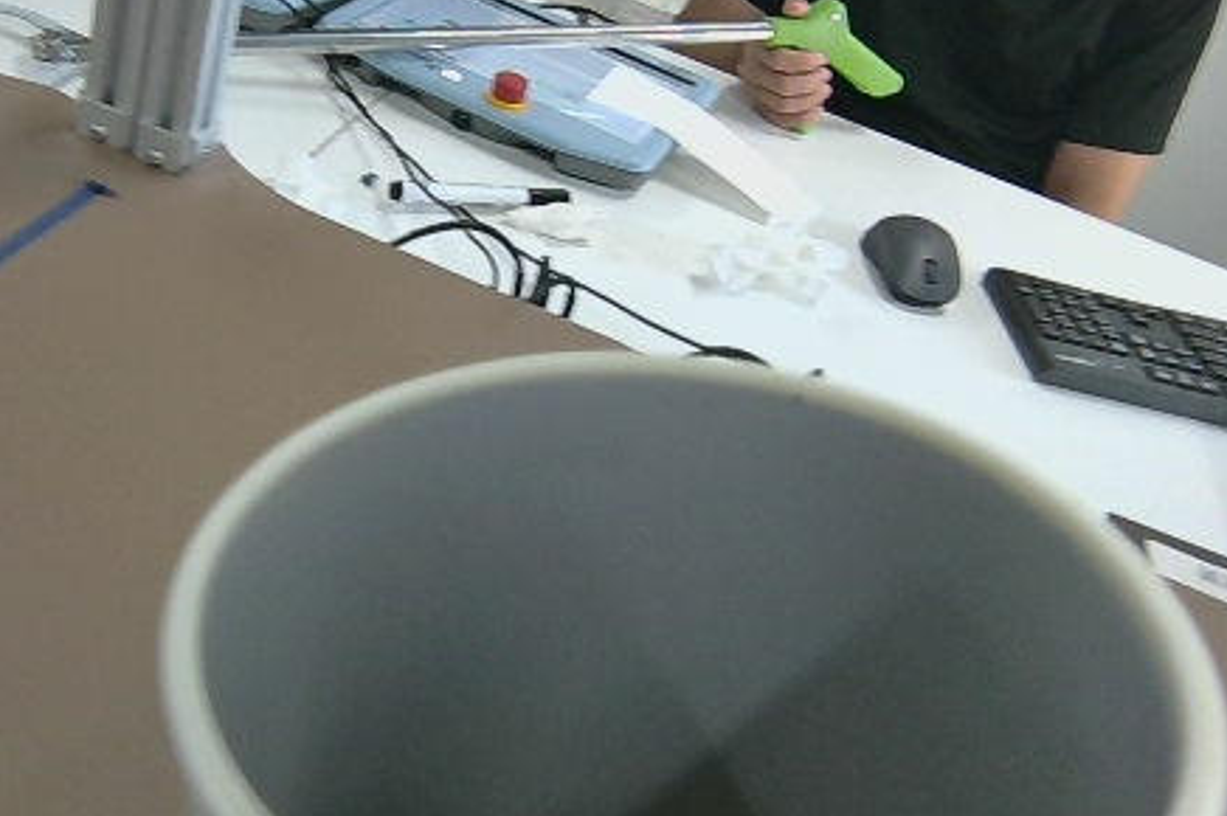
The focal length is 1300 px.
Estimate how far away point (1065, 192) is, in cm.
132.8
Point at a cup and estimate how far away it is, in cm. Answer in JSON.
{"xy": [479, 704], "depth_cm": 17.8}
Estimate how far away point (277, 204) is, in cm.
66.4
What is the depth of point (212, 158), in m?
0.664
